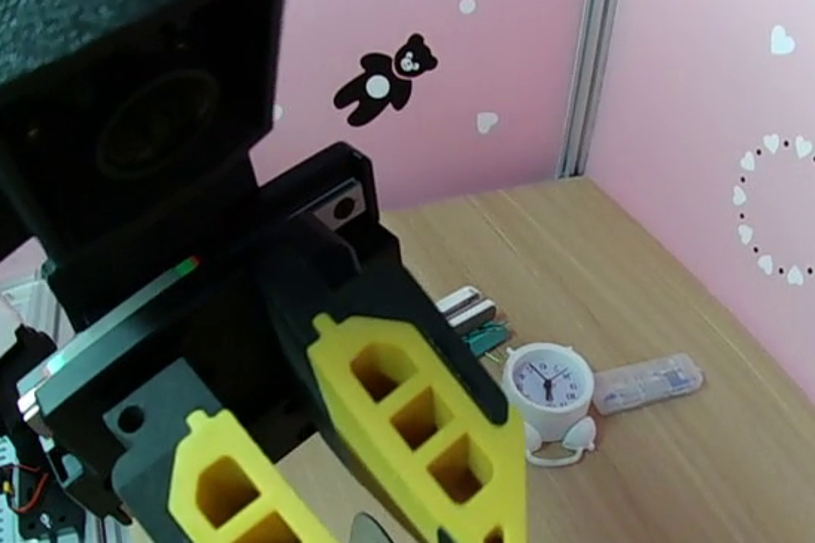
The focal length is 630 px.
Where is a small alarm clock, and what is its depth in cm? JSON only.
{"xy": [547, 382], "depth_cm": 57.9}
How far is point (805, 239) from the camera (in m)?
0.600
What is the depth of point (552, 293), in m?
0.720
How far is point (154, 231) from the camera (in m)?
0.117
